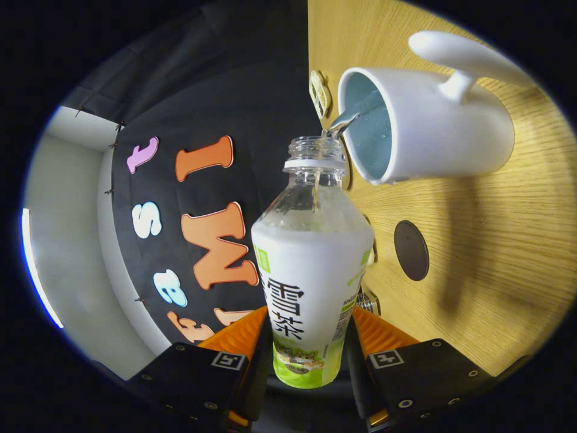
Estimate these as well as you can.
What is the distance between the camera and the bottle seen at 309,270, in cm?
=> ~7.6 cm.
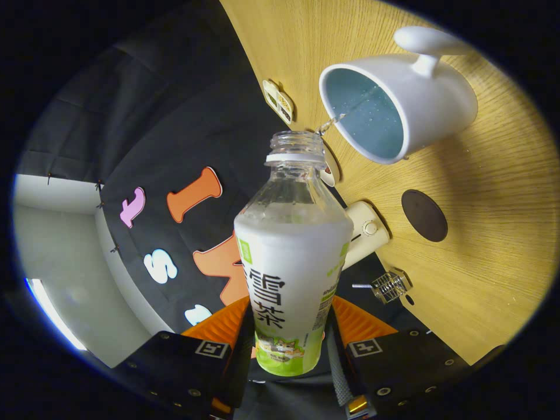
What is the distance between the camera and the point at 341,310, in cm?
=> ~10.6 cm.
